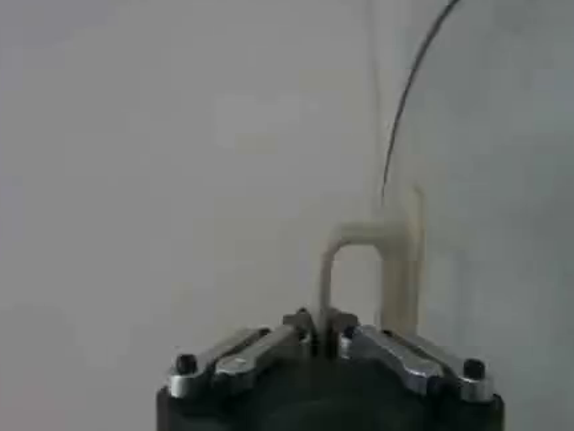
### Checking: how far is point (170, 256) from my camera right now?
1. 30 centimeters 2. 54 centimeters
2

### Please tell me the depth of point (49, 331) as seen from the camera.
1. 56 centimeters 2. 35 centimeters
1

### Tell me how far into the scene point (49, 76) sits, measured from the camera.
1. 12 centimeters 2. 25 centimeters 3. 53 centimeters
3

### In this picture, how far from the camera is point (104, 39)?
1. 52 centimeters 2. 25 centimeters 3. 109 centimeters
1

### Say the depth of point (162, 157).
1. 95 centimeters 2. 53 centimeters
2

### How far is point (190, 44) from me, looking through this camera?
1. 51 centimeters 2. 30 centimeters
1

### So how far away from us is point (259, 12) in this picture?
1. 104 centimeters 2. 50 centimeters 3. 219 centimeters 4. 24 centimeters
2

